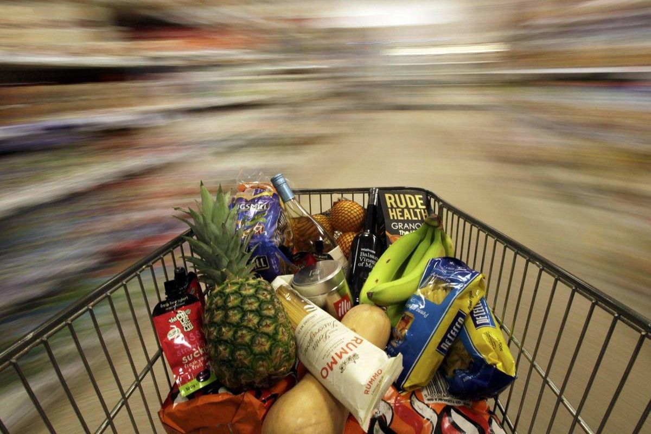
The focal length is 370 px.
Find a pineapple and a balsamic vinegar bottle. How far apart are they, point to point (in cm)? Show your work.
Pineapple: at (237, 302), depth ≈ 43.1 cm
Balsamic vinegar bottle: at (365, 249), depth ≈ 64.1 cm
Offset across the image ≈ 17.9 cm
Depth offset = 64.1 - 43.1 = 21.0 cm
Distance = √(offset across the image² + depth offset²) = √(17.9² + 21.0²) = 27.6 cm
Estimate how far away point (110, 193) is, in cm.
58.5
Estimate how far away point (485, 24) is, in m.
0.823
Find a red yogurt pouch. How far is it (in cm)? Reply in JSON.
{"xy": [183, 339], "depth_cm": 44.7}
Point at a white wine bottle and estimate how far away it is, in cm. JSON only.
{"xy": [306, 228], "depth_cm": 72.0}
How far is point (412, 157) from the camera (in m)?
0.947
